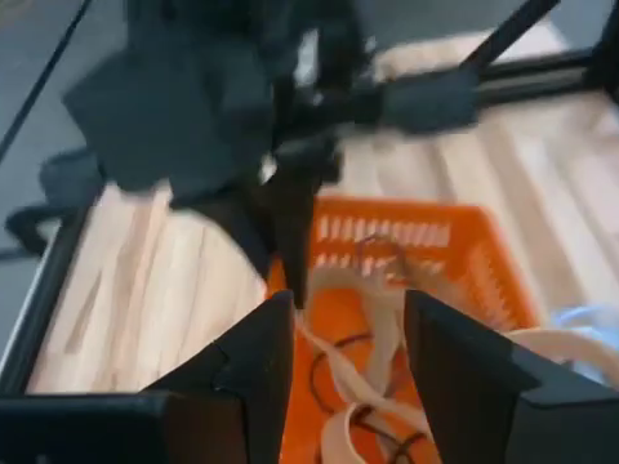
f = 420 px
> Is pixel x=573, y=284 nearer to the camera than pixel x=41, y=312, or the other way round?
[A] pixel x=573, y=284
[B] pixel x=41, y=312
A
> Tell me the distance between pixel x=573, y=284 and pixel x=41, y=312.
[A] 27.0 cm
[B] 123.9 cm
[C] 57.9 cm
C
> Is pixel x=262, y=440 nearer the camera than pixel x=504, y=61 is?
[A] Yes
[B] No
A
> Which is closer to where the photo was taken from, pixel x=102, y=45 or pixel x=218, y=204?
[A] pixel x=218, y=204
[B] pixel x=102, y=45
A
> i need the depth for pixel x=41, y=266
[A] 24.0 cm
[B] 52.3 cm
B
